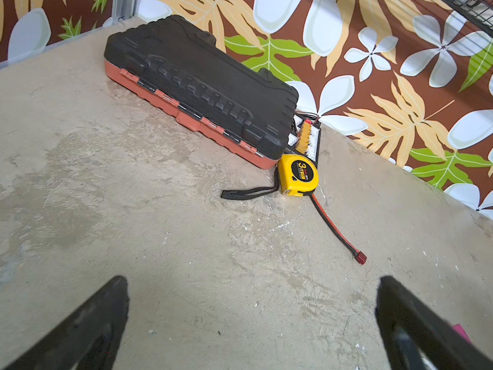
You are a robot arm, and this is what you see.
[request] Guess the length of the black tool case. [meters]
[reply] approximately 0.253 m
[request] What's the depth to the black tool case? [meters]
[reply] approximately 0.325 m
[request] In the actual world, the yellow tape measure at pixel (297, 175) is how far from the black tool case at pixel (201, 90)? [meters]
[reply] approximately 0.168 m
